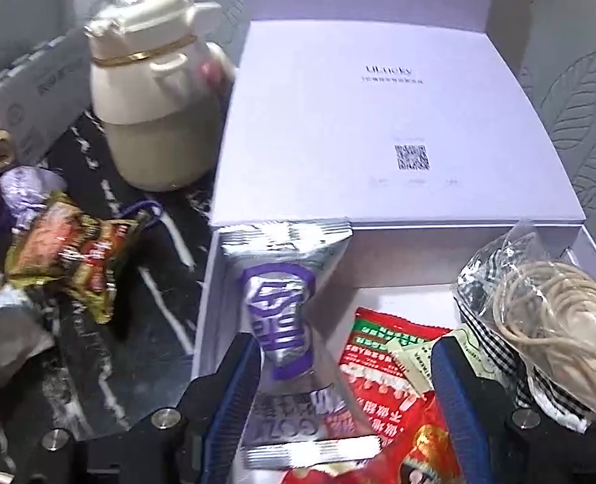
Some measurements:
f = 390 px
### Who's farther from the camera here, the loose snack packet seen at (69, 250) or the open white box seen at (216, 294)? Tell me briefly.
The loose snack packet is deeper.

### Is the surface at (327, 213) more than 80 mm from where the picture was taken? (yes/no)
yes

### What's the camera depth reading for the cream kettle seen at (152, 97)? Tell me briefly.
Somewhere near 234 mm.

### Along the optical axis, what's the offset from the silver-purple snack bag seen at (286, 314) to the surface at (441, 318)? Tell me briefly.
Roughly 56 mm farther from the camera.

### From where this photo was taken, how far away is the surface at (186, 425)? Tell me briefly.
Estimated at 78 mm.

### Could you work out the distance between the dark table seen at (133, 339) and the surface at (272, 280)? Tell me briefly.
114 mm

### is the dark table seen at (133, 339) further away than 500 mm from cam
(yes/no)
no

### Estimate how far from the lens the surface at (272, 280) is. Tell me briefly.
Maybe 178 mm.

